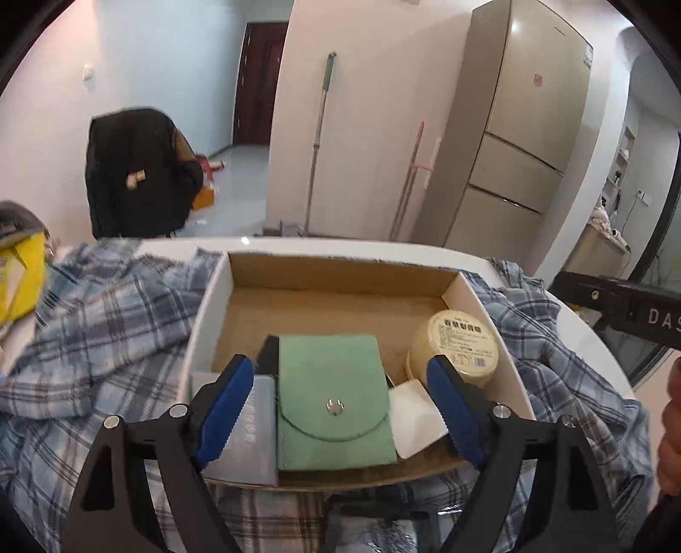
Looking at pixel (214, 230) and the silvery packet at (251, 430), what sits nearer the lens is the silvery packet at (251, 430).
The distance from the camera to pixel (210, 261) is 26.3 centimeters.
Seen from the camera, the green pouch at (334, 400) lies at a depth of 15.2 centimeters.
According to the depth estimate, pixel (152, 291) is 20.3 centimeters from the camera.
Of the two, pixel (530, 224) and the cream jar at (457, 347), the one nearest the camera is the cream jar at (457, 347).
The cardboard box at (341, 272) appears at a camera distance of 24.8 centimeters.
